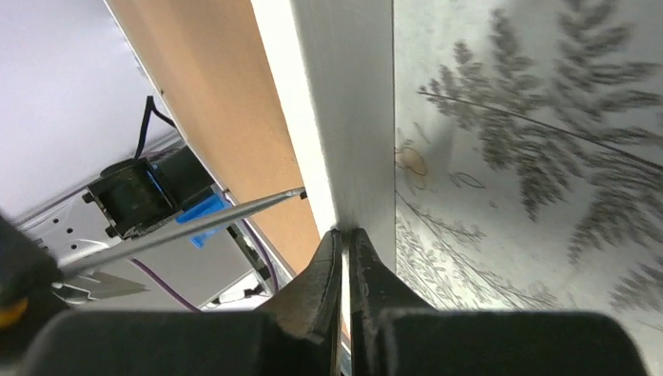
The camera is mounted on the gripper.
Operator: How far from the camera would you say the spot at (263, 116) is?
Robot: 0.228 metres
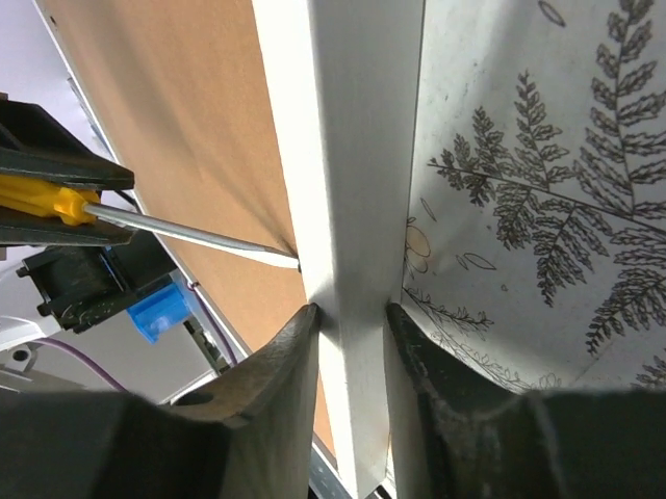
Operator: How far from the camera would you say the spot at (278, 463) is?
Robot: 0.073 metres
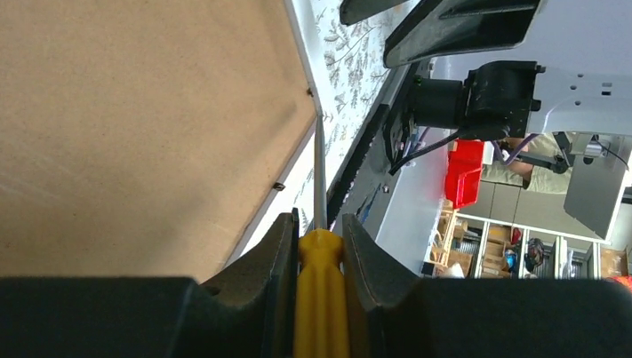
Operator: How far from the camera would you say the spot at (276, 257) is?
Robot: 0.096 metres
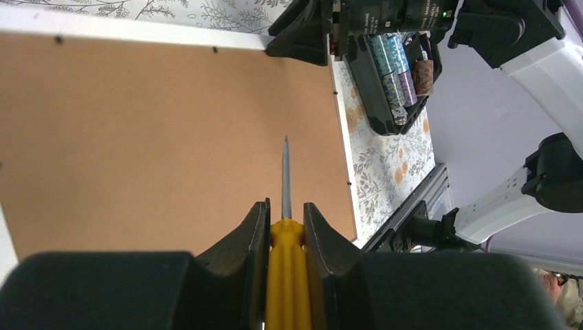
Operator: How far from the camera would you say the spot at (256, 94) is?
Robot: 0.365 metres
